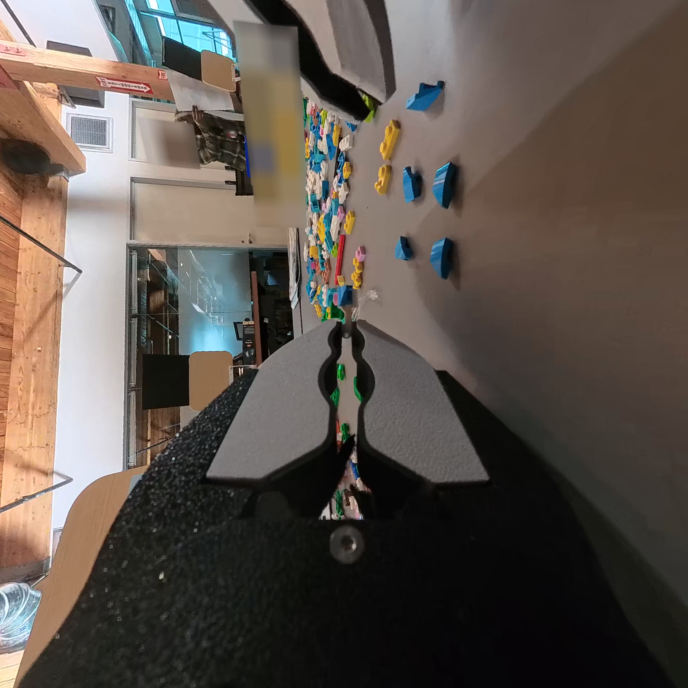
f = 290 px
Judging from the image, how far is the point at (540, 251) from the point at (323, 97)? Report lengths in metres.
I'd say 0.104 metres.

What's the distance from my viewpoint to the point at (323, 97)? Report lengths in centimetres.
I'd say 11.7 centimetres.

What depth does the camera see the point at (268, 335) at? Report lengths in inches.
Somewhere near 73.0 inches.

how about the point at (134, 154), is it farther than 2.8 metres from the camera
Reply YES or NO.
YES.

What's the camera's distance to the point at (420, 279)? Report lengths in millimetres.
It's roughly 136 millimetres from the lens.

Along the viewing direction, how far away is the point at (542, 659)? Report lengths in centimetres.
Maybe 3.8 centimetres.

